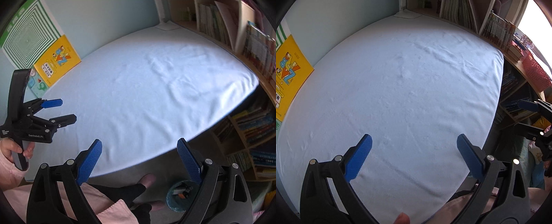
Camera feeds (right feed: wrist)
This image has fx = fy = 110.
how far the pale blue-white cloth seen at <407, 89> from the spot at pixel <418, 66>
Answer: 3 inches
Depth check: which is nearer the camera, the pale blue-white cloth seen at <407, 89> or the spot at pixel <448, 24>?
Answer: the pale blue-white cloth seen at <407, 89>
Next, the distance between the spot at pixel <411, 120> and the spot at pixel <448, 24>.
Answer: 21 inches
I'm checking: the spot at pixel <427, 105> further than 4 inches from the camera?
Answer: yes
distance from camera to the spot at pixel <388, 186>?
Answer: 6 inches
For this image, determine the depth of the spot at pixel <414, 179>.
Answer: 7 inches
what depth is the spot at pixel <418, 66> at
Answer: 11 inches
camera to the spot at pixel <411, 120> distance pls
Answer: 9 inches
